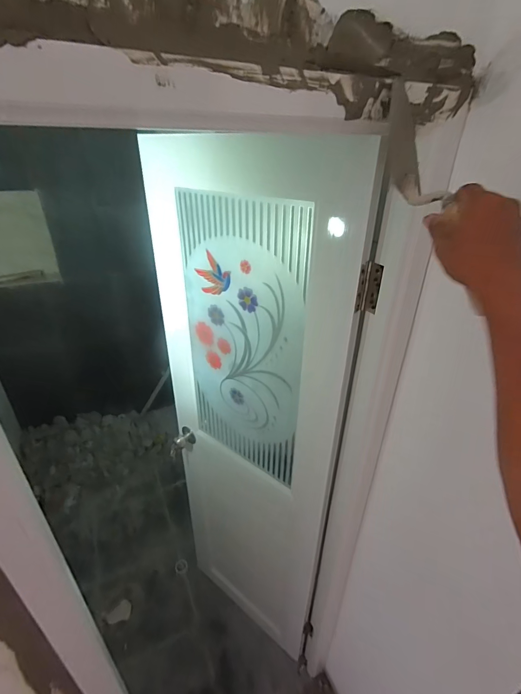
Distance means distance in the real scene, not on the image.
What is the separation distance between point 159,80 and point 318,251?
403mm

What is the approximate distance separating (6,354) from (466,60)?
2.51 metres

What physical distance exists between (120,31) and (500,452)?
48.3 cm

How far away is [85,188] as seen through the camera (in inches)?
72.99

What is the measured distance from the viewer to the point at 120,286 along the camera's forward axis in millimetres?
2305

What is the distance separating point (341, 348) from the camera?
710 millimetres

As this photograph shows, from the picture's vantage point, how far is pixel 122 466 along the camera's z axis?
2.21 meters

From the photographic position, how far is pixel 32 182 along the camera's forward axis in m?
1.79

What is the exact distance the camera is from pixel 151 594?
1.62 m

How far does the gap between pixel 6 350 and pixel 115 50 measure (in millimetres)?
2341

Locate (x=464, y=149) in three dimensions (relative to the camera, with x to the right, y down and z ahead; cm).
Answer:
(28.9, -28.0, 49.1)

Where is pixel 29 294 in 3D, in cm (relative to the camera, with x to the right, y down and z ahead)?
(-136.7, -31.1, 204.4)

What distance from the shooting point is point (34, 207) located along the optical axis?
204.2 cm

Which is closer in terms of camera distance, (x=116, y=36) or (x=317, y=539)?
(x=116, y=36)

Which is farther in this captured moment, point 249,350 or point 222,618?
point 222,618

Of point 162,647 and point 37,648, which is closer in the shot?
point 37,648

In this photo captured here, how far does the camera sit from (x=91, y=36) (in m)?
0.27

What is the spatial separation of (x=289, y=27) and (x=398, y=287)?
38.1 centimetres

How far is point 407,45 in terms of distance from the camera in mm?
390

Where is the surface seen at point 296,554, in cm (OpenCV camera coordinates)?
(12.3, 71.1, 118.5)

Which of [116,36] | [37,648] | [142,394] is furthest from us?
[142,394]

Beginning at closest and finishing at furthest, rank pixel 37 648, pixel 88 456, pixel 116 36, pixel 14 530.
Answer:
pixel 116 36, pixel 14 530, pixel 37 648, pixel 88 456

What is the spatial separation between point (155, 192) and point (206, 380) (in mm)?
547
